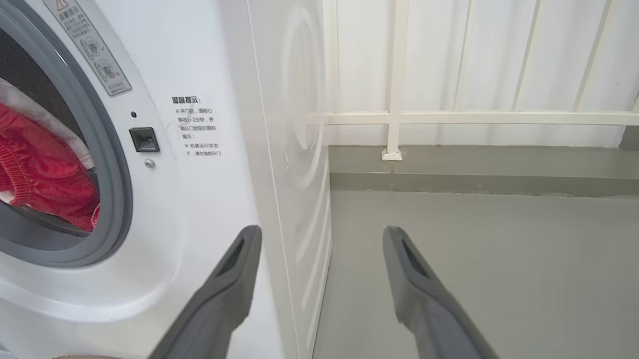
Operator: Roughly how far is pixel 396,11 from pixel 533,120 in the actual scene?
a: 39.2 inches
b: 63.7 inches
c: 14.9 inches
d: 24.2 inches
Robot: d
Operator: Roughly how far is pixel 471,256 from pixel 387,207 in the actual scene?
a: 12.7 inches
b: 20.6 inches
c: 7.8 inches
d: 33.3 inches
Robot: a
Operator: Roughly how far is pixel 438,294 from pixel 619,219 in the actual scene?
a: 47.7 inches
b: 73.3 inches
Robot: a
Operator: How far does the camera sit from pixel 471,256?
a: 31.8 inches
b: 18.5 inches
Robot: a
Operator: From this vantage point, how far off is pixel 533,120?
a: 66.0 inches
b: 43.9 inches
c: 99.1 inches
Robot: b
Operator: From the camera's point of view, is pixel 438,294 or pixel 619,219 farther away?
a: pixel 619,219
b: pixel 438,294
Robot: a
